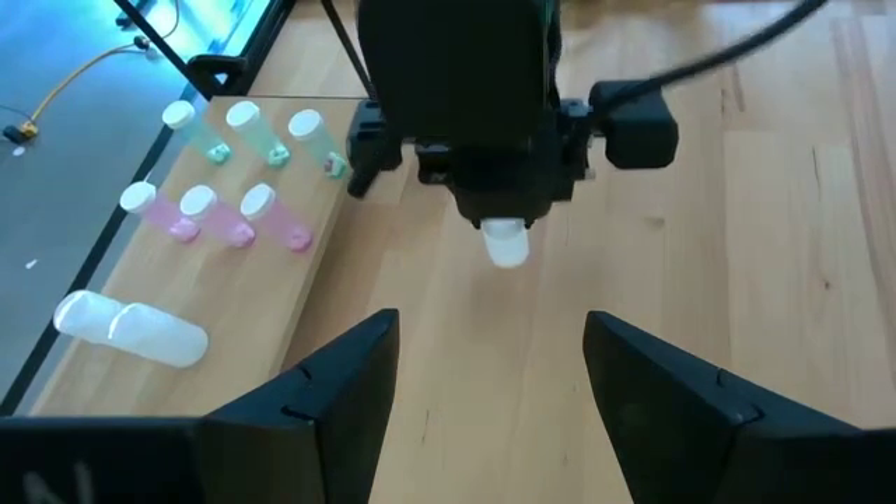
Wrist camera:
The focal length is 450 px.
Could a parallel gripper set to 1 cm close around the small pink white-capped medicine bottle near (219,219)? no
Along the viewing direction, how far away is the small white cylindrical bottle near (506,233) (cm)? Somewhere near 33.0 cm.
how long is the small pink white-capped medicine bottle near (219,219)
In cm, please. 6.3 cm.
